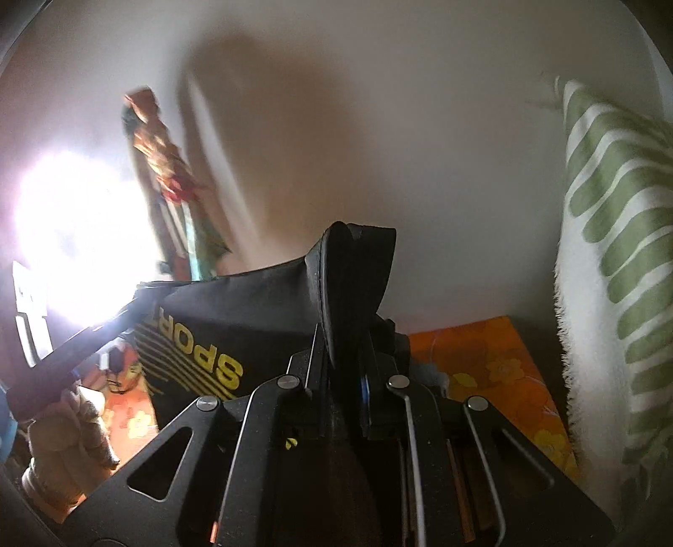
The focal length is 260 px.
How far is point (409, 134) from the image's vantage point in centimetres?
27.7

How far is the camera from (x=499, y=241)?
0.32 meters

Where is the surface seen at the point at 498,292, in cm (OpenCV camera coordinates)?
(26.1, 4.2, 36.6)

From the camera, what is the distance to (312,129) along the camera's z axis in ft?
0.94

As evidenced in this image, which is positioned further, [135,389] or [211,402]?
[135,389]

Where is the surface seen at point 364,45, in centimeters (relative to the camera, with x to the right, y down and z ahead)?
(3.1, -26.5, 22.6)

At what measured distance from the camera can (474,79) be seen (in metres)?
0.23

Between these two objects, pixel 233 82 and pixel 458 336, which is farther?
pixel 458 336

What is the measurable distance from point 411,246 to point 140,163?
1.283 ft

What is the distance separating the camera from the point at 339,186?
1.050ft

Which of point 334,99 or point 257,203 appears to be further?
point 257,203

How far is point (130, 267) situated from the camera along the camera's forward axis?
0.34m

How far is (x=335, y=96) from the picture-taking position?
0.26m

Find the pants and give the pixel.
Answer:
(236,312)

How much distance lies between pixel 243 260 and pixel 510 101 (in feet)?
1.49

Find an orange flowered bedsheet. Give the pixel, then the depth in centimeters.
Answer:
[484,358], 36.0 centimeters

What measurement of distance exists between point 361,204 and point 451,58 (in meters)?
0.23

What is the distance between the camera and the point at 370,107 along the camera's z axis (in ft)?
0.88

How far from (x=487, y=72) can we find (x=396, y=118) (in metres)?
0.15
